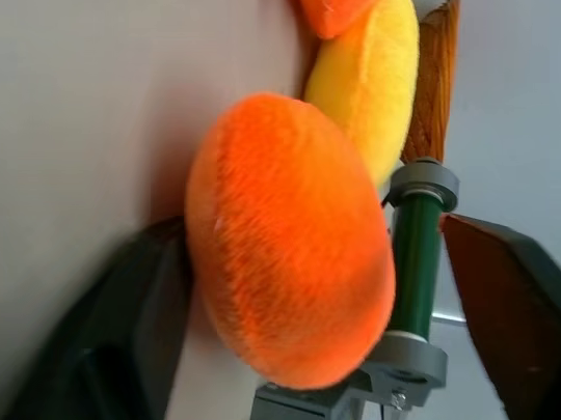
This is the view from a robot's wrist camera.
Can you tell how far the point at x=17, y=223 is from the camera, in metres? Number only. 0.061
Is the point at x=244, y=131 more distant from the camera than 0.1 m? No.
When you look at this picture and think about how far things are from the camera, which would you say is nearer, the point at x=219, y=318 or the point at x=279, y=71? point at x=219, y=318
